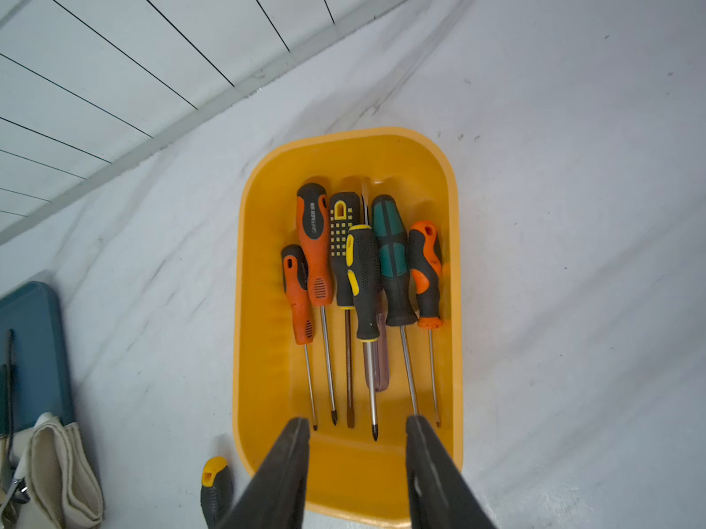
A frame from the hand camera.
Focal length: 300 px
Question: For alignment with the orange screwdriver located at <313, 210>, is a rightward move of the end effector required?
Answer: no

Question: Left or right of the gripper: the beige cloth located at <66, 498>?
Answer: left

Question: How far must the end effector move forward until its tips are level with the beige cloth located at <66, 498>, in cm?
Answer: 11.2 cm

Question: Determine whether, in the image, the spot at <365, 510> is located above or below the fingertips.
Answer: below

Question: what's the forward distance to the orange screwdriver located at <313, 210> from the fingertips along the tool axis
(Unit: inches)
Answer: 6.9 in

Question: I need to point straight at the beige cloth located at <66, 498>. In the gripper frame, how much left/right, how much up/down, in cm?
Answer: left 31.1 cm and down 26.1 cm

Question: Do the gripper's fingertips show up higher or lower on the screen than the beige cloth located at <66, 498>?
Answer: higher

